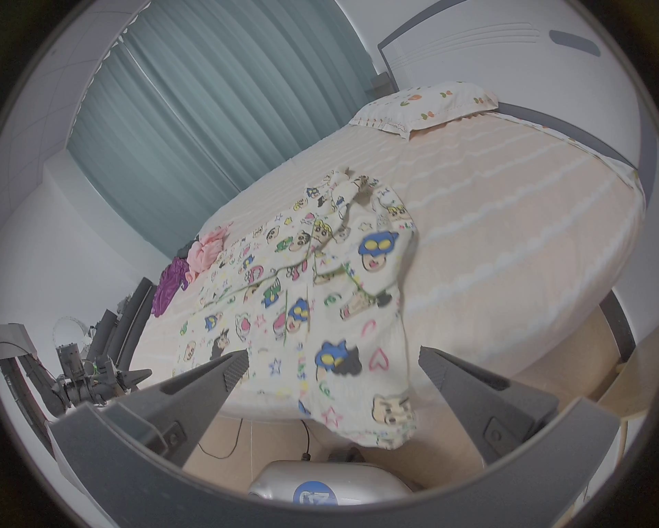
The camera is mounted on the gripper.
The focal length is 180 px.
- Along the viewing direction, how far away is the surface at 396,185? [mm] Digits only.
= 318
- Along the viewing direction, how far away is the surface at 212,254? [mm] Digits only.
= 571
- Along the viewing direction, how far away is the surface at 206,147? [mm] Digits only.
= 1256
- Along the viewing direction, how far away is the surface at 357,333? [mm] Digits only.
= 173
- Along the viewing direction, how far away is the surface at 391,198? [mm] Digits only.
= 291
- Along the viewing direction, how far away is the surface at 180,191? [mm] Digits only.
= 1471
